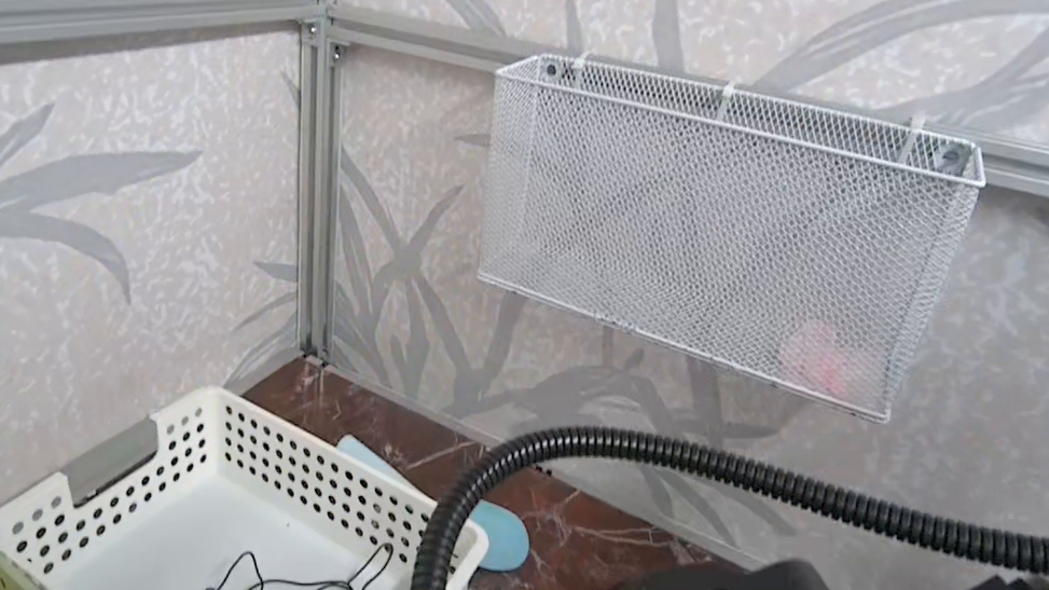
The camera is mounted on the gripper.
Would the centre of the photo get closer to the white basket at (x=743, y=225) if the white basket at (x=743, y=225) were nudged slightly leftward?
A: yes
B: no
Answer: A
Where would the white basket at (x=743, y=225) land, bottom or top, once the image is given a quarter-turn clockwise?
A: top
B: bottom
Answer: B
